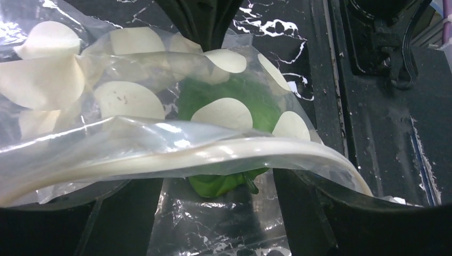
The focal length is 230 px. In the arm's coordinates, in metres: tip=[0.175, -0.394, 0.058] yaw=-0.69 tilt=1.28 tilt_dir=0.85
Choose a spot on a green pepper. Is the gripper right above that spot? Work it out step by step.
Green pepper: pixel (242, 89)
Spot straight below the gripper: (218, 157)
Gap right in the picture ≈ 0.005 m
Gap up in the picture ≈ 0.017 m
Picture right, in the arm's axes = (cos(yaw), sin(yaw)) = (cos(-0.69), sin(-0.69)) = (0.771, -0.637)
Picture up, in the arm's axes = (-sin(yaw), cos(yaw)) = (0.637, 0.771)
Move = gap right · picture right + gap up · picture up = 0.005 · (0.771, -0.637) + 0.017 · (0.637, 0.771) = (0.015, 0.010) m
New position = tip + move = (0.175, -0.394) + (0.015, 0.010) = (0.190, -0.384) m
Distance to move = √(0.015² + 0.010²) = 0.018 m
Lined up (within 0.02 m)? 0.018 < 0.02, so yes
